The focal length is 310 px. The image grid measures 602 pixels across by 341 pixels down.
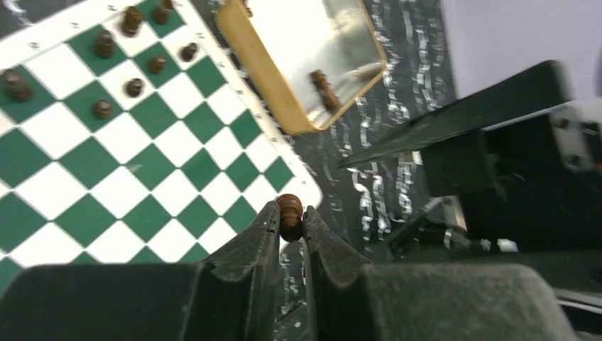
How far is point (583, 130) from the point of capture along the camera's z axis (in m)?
0.159

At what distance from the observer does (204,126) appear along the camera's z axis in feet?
1.125

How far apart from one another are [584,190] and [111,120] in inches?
13.93

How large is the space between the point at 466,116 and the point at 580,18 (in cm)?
59.0

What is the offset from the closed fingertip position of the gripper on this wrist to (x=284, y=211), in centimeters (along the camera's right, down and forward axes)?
(-0.3, 0.1, 0.1)

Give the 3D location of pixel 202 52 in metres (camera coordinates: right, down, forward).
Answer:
(-0.104, -0.135, 0.341)

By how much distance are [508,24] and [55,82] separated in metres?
0.752

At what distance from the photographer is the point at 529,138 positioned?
172 millimetres

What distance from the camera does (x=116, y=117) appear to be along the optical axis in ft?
0.954

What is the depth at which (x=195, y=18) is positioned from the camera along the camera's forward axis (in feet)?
1.107

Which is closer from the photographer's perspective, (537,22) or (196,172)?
(196,172)

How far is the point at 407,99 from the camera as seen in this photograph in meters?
0.581

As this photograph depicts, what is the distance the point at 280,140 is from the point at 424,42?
0.417 metres

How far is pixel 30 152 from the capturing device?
25.3cm

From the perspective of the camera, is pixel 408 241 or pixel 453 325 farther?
pixel 408 241

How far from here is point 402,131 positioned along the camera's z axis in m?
0.183

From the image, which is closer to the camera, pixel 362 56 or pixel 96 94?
pixel 96 94

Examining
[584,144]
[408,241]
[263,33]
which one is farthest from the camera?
[408,241]

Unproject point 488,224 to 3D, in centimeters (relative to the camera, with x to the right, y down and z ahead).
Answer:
(12.7, 3.3, 19.9)

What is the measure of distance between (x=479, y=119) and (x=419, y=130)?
0.031 metres

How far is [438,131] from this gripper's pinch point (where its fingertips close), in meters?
0.098

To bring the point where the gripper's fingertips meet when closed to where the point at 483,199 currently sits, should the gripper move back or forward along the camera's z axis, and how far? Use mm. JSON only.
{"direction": "forward", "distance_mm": 49}

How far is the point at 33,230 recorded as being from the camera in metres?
0.254

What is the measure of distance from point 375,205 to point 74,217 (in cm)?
42.0

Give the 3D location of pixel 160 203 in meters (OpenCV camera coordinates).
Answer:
(-0.138, 0.031, 0.314)

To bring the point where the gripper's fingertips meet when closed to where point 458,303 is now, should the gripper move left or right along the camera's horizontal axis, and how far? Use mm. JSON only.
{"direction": "right", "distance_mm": 19}

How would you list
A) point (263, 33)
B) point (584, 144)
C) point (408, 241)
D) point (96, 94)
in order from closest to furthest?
point (584, 144)
point (96, 94)
point (263, 33)
point (408, 241)
